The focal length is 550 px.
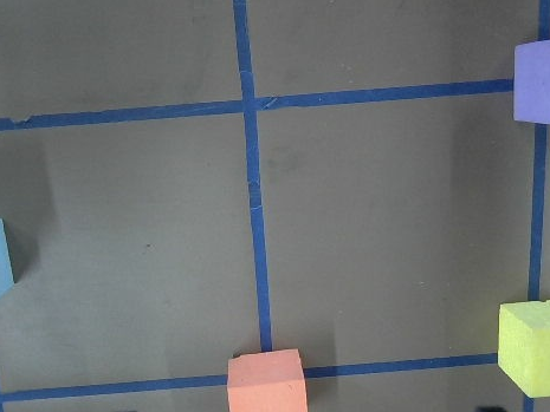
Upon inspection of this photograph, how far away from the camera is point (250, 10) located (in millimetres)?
429

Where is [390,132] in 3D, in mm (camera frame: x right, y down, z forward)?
(94, -59, 452)

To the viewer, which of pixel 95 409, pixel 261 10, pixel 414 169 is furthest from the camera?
pixel 95 409

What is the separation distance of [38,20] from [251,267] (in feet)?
0.845

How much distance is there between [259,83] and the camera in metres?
0.440

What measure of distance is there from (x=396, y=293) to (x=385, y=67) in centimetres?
19.0

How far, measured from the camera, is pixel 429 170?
18.08 inches

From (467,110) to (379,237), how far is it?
12.6 cm

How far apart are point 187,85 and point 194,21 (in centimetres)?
4.8

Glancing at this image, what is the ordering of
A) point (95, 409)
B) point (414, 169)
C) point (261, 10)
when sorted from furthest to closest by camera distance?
point (95, 409) > point (414, 169) > point (261, 10)

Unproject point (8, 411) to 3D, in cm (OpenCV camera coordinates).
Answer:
(-24.0, 18.6, 48.5)

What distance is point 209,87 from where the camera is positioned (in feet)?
1.439

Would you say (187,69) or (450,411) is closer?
(187,69)

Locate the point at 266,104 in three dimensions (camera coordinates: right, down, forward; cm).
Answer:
(-0.7, -8.1, 44.3)

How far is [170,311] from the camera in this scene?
0.473 metres

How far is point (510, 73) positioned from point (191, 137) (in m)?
0.260

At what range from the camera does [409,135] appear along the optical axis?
453 mm

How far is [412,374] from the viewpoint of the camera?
0.494 meters

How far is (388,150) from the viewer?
454 mm

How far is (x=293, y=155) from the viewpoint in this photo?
0.452 metres

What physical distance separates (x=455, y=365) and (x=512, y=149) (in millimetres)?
196

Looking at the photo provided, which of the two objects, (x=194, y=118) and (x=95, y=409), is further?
(x=95, y=409)
